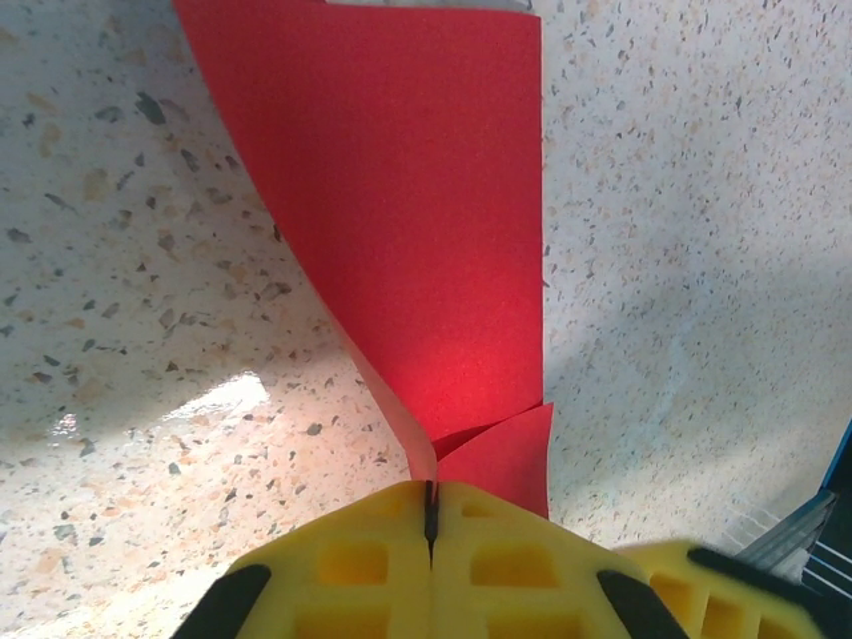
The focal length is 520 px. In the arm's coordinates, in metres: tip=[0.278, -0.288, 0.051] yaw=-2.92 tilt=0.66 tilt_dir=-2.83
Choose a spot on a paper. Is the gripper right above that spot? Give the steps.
Paper: pixel (382, 125)
Where the gripper would land: (328, 408)
Gap right in the image ≈ 0.015 m
Gap up in the image ≈ 0.062 m
Image right, in the arm's axes = (cos(yaw), sin(yaw)) = (cos(-2.92), sin(-2.92)) = (-0.976, -0.220)
Image up, in the arm's axes = (-sin(yaw), cos(yaw)) = (0.220, -0.976)
Move = gap right * image right + gap up * image up = 0.015 * (-0.976, -0.220) + 0.062 * (0.220, -0.976) = (-0.001, -0.064) m
New position = tip + move = (0.278, -0.288) + (-0.001, -0.064) = (0.277, -0.352) m
Distance to move = sqrt((-0.001)^2 + (-0.064)^2) = 0.064 m
Lined up (within 0.02 m)? 0.064 >= 0.02, so no
